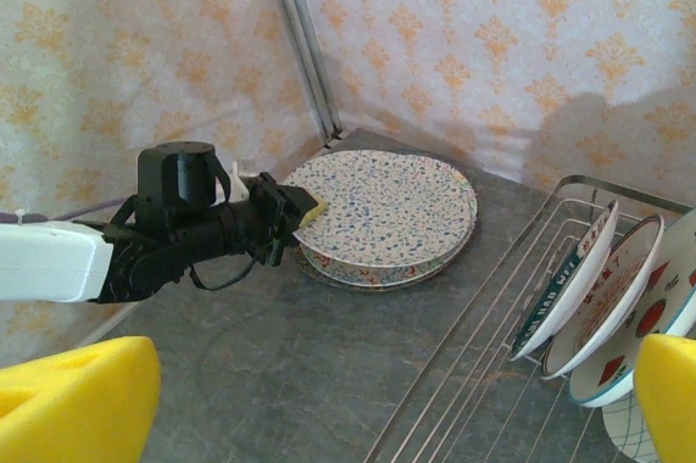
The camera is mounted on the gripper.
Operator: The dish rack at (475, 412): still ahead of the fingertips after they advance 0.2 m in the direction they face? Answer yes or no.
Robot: yes
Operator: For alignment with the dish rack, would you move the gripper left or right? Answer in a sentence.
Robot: That's right.
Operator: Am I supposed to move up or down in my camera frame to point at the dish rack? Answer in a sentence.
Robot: Camera frame says down.
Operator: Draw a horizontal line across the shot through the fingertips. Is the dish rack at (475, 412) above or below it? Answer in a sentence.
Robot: In the shot, the dish rack at (475, 412) is below the fingertips.
